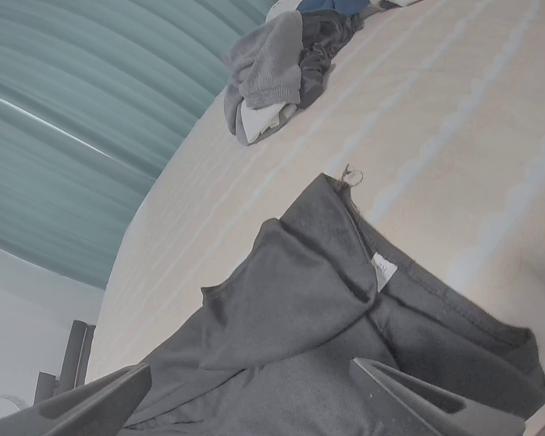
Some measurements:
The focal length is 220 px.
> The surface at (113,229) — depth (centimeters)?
Its depth is about 171.5cm.
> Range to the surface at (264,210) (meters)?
Depth: 0.268m.
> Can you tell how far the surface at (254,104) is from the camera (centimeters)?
I'd estimate 32.5cm.
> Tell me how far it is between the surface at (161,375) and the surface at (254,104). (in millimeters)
They're about 416mm apart.
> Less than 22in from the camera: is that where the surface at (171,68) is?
No.
